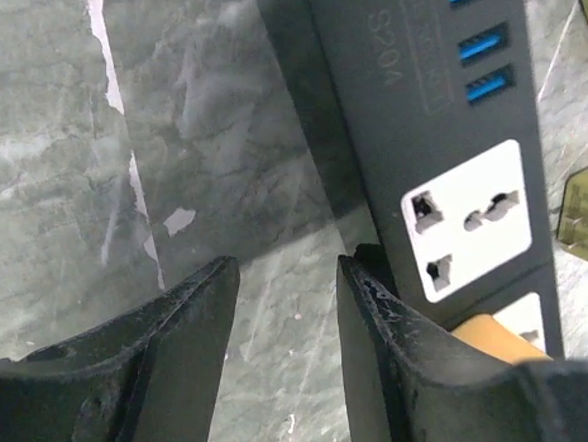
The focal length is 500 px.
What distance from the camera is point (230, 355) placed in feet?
0.546

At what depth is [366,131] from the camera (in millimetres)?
102

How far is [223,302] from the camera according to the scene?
5.18 inches

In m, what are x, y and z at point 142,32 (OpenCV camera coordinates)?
(-0.036, -0.044, 0.115)

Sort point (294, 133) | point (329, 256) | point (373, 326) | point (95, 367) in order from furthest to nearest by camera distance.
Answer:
point (329, 256)
point (294, 133)
point (373, 326)
point (95, 367)

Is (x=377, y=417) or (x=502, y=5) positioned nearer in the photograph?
(x=377, y=417)

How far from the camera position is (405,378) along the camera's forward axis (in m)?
0.065

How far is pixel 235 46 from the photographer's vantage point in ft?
0.419

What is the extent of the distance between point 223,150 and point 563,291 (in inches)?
8.84

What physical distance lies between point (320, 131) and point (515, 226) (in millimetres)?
56

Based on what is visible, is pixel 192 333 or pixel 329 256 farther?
pixel 329 256

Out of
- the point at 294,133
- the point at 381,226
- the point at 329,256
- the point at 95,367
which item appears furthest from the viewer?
the point at 329,256

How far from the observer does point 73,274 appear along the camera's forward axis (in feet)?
0.424

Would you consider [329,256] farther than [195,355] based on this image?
Yes

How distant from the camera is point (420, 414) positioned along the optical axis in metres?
0.059

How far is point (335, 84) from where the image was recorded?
0.097 meters

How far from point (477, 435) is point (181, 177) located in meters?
0.107

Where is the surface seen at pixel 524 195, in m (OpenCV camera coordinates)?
(0.058, -0.006, 0.123)

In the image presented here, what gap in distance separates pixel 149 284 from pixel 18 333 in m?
0.035

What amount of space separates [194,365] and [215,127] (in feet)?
0.205

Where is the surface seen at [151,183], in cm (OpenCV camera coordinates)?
(-3.8, -1.0, 13.0)

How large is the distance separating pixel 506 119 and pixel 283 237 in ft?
0.248

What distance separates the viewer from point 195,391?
0.106 metres
